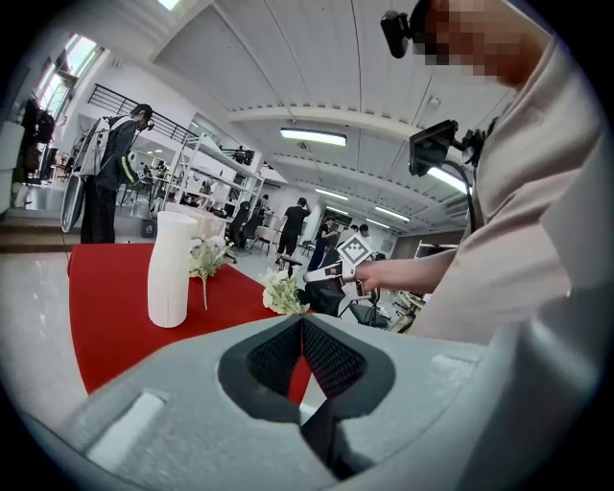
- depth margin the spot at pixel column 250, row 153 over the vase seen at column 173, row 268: 20.8 ft.
